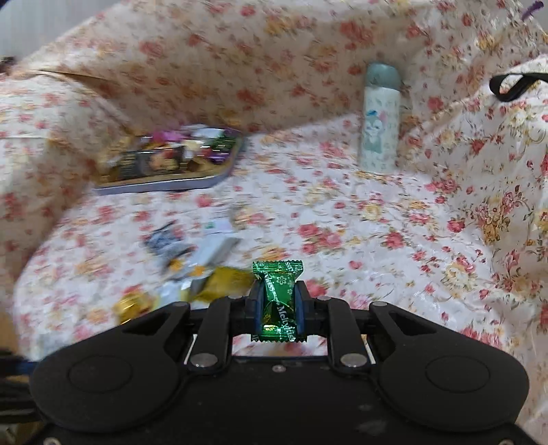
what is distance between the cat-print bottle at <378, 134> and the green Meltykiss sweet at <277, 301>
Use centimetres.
36.2cm
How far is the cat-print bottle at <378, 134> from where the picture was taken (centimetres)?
38.6cm
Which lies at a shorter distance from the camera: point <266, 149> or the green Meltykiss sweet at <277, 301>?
the green Meltykiss sweet at <277, 301>
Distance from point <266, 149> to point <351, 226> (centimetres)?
27.2cm
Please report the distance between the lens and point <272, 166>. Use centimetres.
45.0cm
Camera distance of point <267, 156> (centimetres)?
47.9cm
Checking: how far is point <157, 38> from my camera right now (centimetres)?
35.3cm
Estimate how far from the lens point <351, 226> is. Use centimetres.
32.3cm
